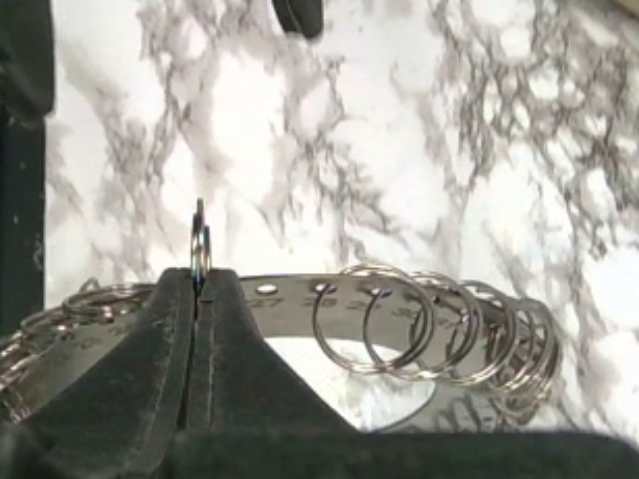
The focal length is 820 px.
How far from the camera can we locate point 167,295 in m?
0.13

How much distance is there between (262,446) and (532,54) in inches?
24.42

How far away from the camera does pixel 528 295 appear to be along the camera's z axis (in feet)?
1.72

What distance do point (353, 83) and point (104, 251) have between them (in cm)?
21.7

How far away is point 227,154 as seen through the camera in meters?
0.56

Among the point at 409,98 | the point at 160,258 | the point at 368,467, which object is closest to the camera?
the point at 368,467

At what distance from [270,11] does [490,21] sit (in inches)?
6.64

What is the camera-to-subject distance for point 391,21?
0.62 metres

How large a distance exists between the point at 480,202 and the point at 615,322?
110mm

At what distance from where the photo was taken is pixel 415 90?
1.952 feet

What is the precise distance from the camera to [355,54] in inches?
23.89

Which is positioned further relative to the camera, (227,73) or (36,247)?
(227,73)

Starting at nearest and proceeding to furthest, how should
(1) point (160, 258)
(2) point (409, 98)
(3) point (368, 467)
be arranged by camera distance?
(3) point (368, 467) → (1) point (160, 258) → (2) point (409, 98)

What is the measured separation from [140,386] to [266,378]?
1.4 centimetres

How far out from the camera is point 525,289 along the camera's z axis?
527 mm

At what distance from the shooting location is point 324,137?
57.1 centimetres

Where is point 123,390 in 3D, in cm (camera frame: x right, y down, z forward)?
(-2.2, 1.7, 9.0)

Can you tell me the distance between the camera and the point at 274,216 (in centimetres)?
54.1

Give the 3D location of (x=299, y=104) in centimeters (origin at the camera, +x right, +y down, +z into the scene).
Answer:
(-1.5, -9.7, 58.4)

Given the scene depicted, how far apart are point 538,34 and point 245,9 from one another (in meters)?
0.22

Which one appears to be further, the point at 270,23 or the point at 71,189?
the point at 270,23

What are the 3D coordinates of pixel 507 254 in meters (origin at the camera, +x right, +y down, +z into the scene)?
(0.119, 0.008, 0.537)

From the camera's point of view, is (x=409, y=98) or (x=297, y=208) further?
(x=409, y=98)
